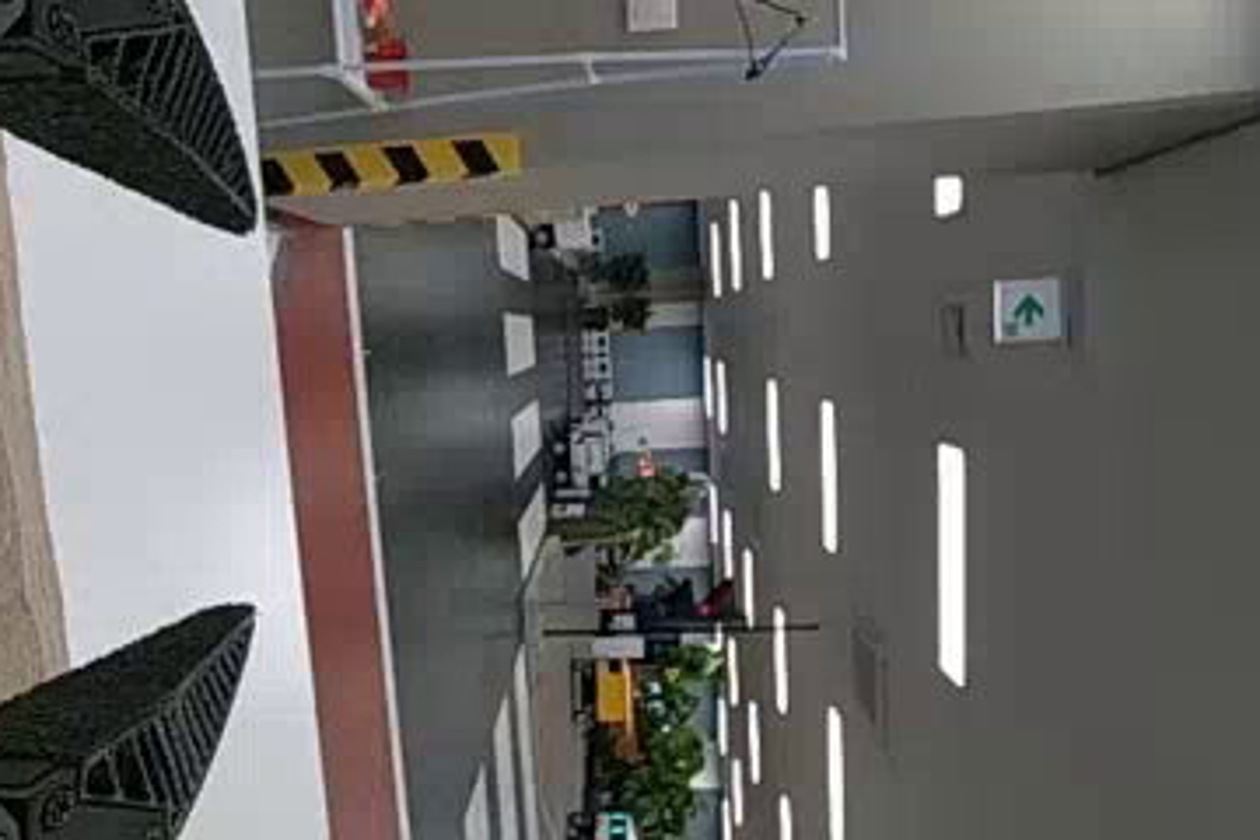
Prompt: The small white label at 1030,299 width?
Response: That'd be about 24 centimetres.

